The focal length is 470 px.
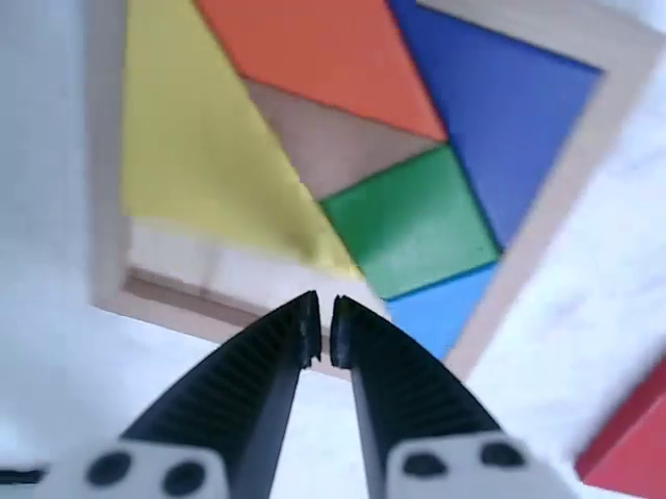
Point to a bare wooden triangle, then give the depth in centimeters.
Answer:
(328, 146), 12.6 centimeters

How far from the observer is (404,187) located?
0.130 metres

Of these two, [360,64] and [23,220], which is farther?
[23,220]

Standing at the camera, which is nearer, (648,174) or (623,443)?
(648,174)

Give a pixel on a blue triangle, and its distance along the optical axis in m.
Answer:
(500, 125), 0.119 m

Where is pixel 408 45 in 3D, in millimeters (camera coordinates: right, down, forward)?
(15, -49, 111)

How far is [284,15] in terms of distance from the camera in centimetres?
11.0

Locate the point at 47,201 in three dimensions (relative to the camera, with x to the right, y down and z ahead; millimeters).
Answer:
(-91, -15, 144)

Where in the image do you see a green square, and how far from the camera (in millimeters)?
[411, 220], 134 millimeters

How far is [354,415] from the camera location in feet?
0.581

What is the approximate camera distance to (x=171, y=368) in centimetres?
17.4

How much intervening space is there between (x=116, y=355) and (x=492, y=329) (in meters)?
0.134

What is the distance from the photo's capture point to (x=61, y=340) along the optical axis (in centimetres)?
17.3

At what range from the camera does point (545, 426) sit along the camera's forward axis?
6.71 inches

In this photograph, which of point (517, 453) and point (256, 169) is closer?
point (517, 453)

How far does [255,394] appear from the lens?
0.093 metres

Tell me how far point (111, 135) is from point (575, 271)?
0.139 metres

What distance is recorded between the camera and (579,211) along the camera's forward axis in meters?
0.129

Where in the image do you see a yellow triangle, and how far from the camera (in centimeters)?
[193,146], 13.0 centimeters

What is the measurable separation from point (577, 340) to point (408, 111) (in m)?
0.092

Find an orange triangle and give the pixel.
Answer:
(324, 53)

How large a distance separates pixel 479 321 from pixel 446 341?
0.013m
